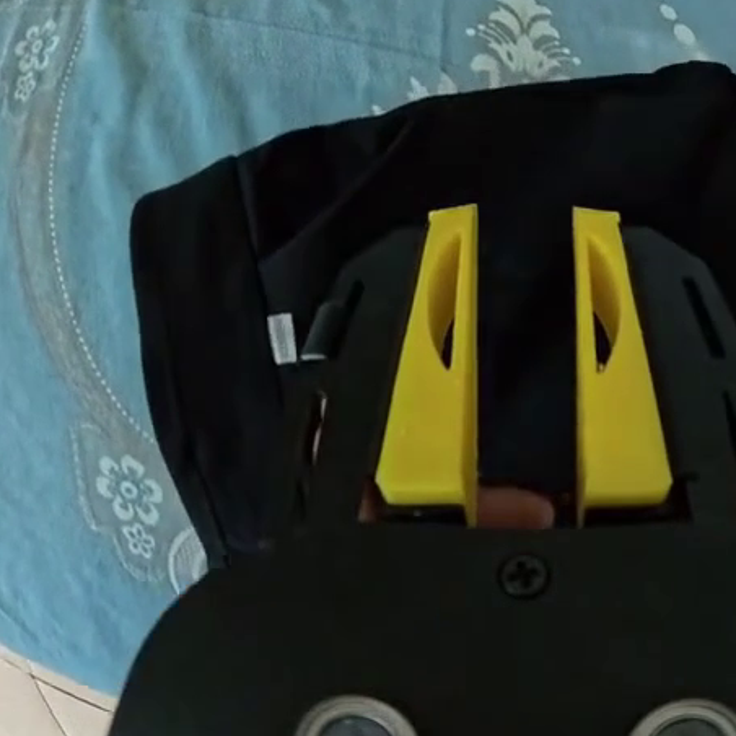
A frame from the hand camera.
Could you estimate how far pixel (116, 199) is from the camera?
22.1 cm.
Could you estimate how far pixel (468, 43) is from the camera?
20.9 cm.
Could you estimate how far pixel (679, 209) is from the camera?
20.7 cm.
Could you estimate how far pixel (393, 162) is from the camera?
20.0 cm.
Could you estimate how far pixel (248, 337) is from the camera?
19.7 cm.
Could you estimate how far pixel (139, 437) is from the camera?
23.4 cm.
